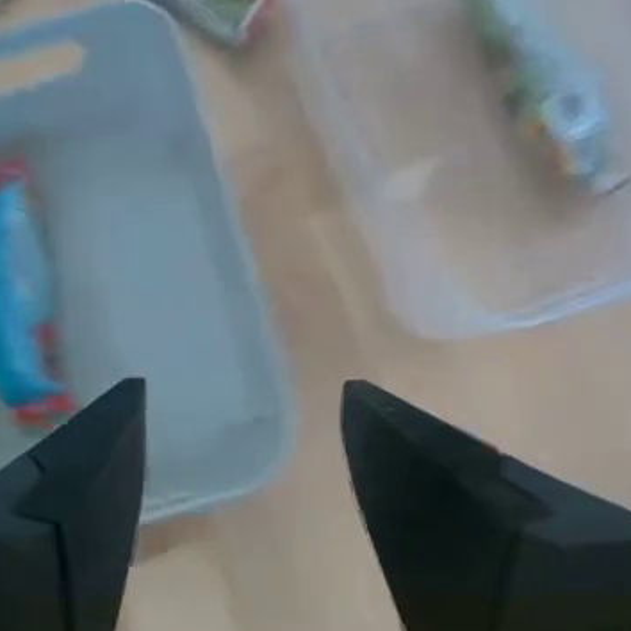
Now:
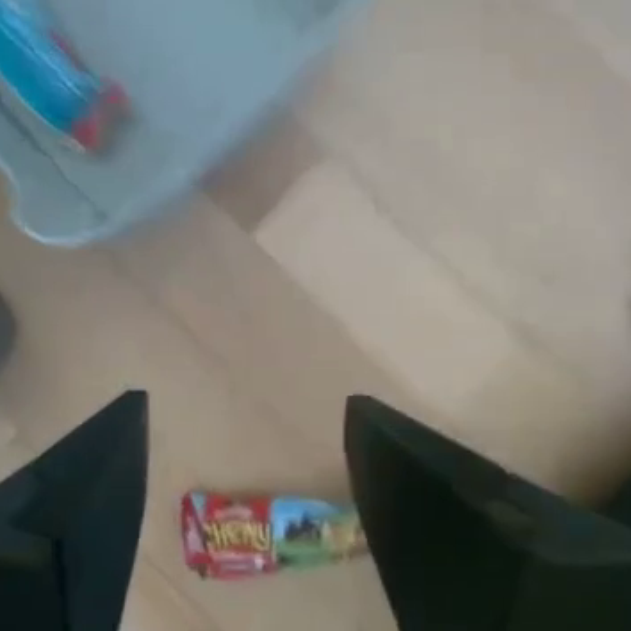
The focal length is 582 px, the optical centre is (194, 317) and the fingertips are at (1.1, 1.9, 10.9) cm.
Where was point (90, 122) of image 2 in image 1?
[36, 411]
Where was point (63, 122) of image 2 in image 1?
[11, 401]
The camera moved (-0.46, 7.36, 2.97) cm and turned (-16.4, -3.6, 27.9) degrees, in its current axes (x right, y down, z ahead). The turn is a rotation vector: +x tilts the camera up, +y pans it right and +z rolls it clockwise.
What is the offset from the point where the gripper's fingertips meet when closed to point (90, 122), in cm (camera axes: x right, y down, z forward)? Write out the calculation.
Match in image 1: (36, 411)
Lens distortion: small
Corrected for the turn = (36, 411) rotated by (16.4, 3.6, -27.9) degrees = (97, 302)
Parallax in y = 302 - 122 = 180 px
Pixels from centre = 302 - 317 = -15 px
Depth = (focal length * move down - pixels from centre * move ahead) / parallax = (582 * 7.36 - (-15) * 2.97) / 180 = (4283.52 - (-44.55)) / 180 = 4328.07 / 180 = 24.0 cm
Right of the camera = (x - centre x) * depth / focal length = (90 - 194) * 24.0 / 582 = -4.3 cm
Down from the camera = (y - centre y) * depth / focal length = (122 - 317) * 24.0 / 582 = -8.0 cm
From the fingertips = (right, down, depth) - fingertips = (-4.3, -8.0, 24.0) - (1.1, 1.9, 10.9) = (-5.4, -9.9, 13.1) cm
Is that point where the fingertips would close? no
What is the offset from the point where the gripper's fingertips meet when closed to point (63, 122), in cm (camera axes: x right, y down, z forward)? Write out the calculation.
Match in image 1: (11, 401)
Lens distortion: small
Corrected for the turn = (11, 401) rotated by (16.4, 3.6, -27.9) degrees = (71, 305)
Parallax in y = 305 - 122 = 183 px
Pixels from centre = 305 - 317 = -12 px
Depth = (focal length * move down - pixels from centre * move ahead) / parallax = (582 * 7.36 - (-12) * 2.97) / 183 = (4283.52 - (-35.64)) / 183 = 4319.16 / 183 = 23.6 cm
Right of the camera = (x - centre x) * depth / focal length = (63 - 194) * 23.6 / 582 = -5.3 cm
Down from the camera = (y - centre y) * depth / focal length = (122 - 317) * 23.6 / 582 = -7.9 cm
From the fingertips = (right, down, depth) - fingertips = (-5.3, -7.9, 23.6) - (1.1, 1.9, 10.9) = (-6.4, -9.8, 12.7) cm
Is that point where the fingertips would close? no
